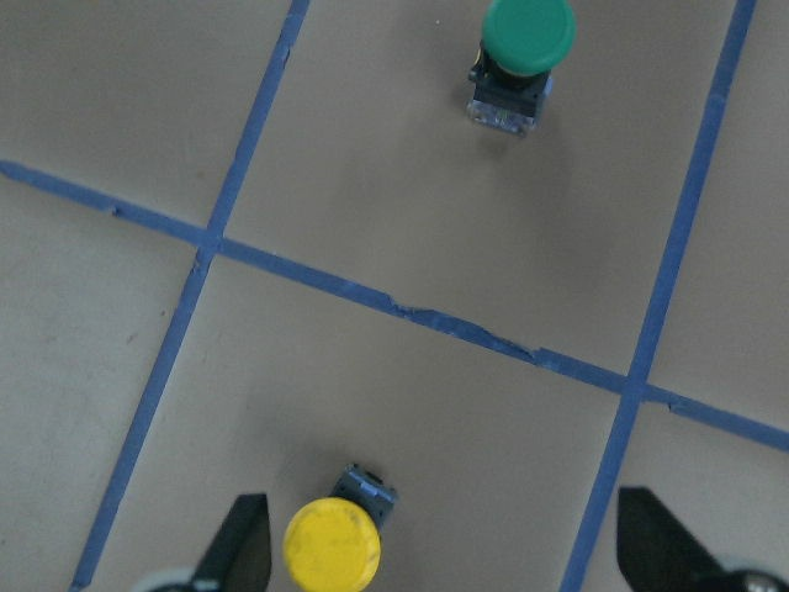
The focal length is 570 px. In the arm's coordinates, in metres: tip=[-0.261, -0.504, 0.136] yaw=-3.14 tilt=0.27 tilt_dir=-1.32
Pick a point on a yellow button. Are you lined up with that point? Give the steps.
Yellow button: pixel (334, 543)
Spot straight below the gripper: (440, 454)
Gap right in the image ≈ -0.041 m
Gap up in the image ≈ -0.026 m
Image right, in the arm's axes = (cos(yaw), sin(yaw)) = (cos(-3.14), sin(-3.14)) = (-1.000, -0.002)
Image up, in the arm's axes = (-sin(yaw), cos(yaw)) = (0.002, -1.000)
Move = gap right · image right + gap up · image up = -0.041 · (-1.000, -0.002) + (-0.026) · (0.002, -1.000) = (0.041, 0.026) m
New position = tip + move = (-0.261, -0.504) + (0.041, 0.026) = (-0.220, -0.478) m
Distance to move = √(0.041² + 0.026²) = 0.049 m
Lined up (within 0.02 m)? 0.049 ≥ 0.02, so no
